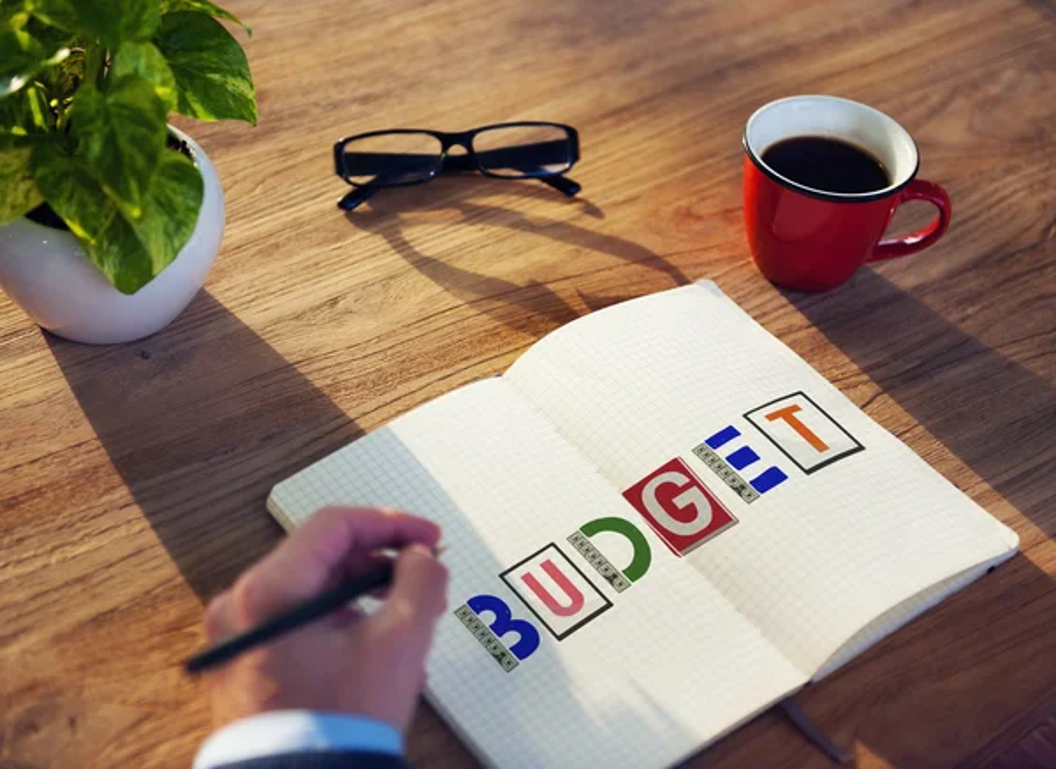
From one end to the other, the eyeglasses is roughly 142 mm.
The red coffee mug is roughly 106 mm across.
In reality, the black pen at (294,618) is 8 mm wide.
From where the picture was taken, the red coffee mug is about 962 mm away.
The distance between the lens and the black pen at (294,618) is 725 mm.
